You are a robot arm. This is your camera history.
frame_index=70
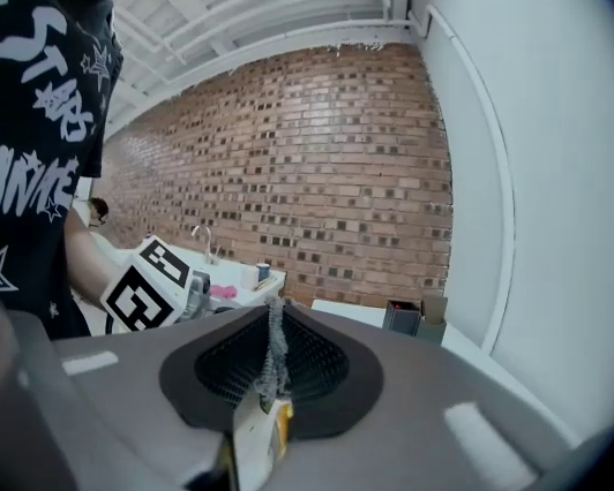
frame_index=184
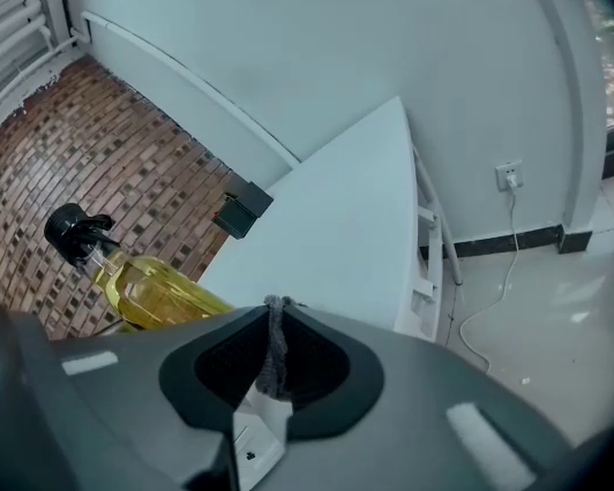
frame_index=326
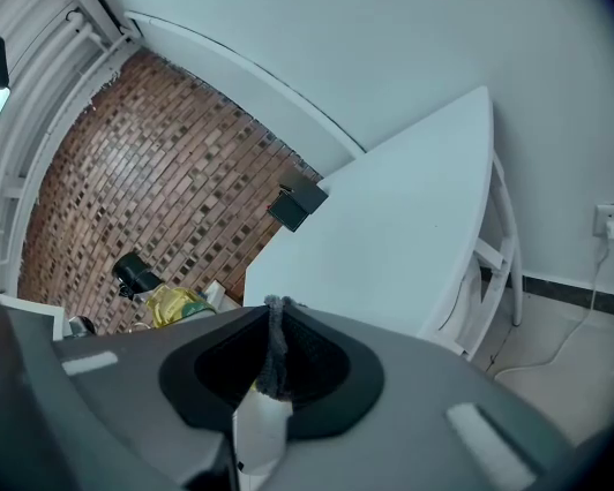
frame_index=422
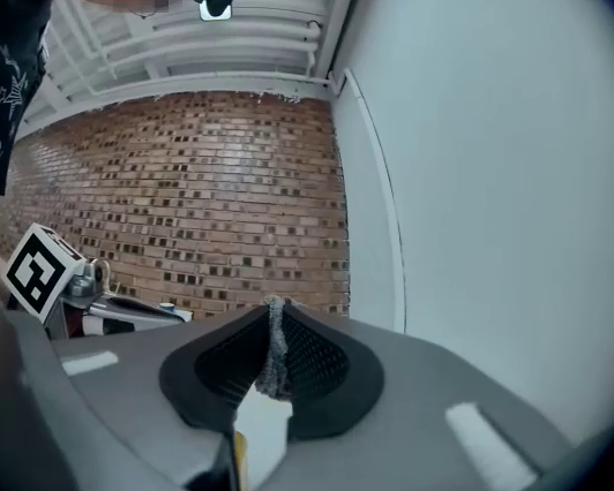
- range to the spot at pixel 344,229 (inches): 38.5
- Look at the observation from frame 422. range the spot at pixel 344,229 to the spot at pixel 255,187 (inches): 21.7
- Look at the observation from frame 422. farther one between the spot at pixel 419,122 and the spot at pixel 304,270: spot at pixel 304,270
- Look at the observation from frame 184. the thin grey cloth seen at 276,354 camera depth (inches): 4.1
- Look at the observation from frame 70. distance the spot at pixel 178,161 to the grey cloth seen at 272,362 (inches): 63.0
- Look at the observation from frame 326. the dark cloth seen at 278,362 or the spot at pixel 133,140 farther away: spot at pixel 133,140
